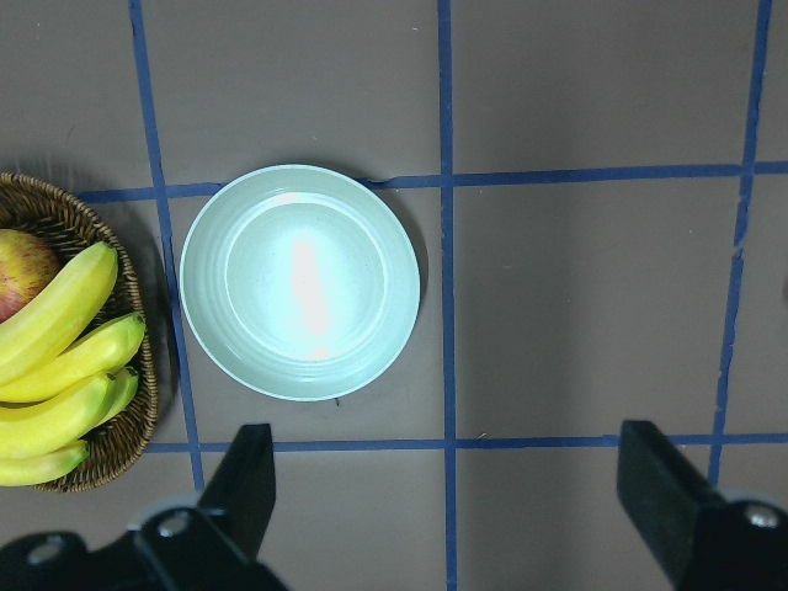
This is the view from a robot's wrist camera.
sideways alignment to the plate at (301, 282) ... left by 0.106 meters
TCP to the plate at (301, 282) along tool axis ... 0.326 meters
